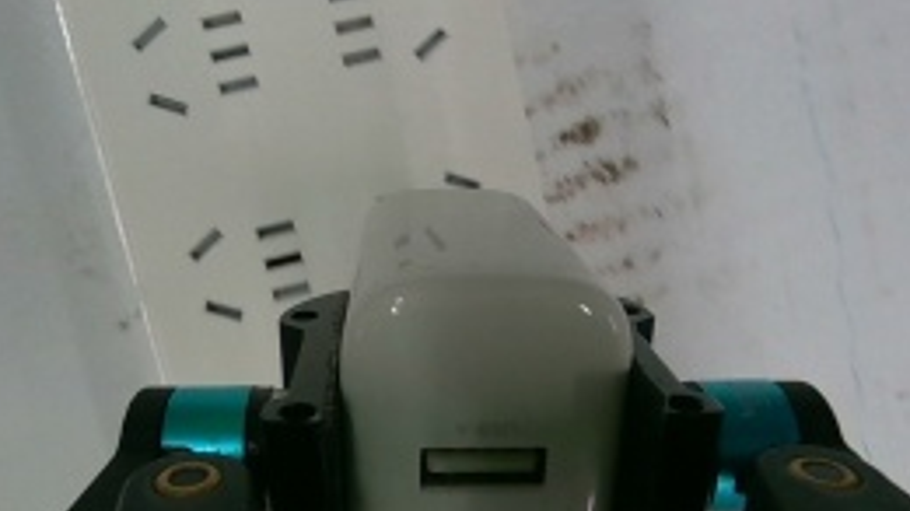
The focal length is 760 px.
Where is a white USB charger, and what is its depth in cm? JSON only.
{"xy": [484, 446], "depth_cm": 8.7}
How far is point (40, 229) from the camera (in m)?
0.176
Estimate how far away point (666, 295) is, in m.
0.192
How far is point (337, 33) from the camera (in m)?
0.150
